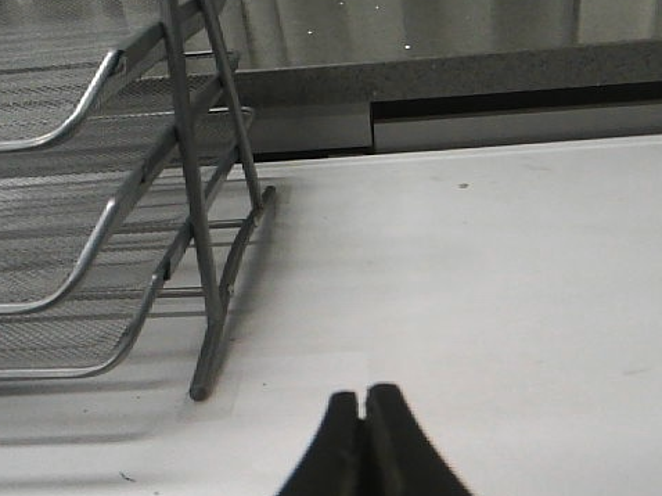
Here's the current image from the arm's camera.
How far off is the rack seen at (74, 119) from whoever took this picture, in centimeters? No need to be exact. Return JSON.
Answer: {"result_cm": 32}
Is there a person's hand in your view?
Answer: No, none is visible.
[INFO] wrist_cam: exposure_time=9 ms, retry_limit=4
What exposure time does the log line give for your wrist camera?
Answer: 9 ms
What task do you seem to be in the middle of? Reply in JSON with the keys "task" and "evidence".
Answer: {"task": "unclear", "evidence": "the gripper is over a white surface and nothing can be seen in its grasp"}
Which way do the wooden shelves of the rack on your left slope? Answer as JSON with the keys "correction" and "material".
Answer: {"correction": "the shelves aren't wooden", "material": "metal mesh with metal rod frames"}
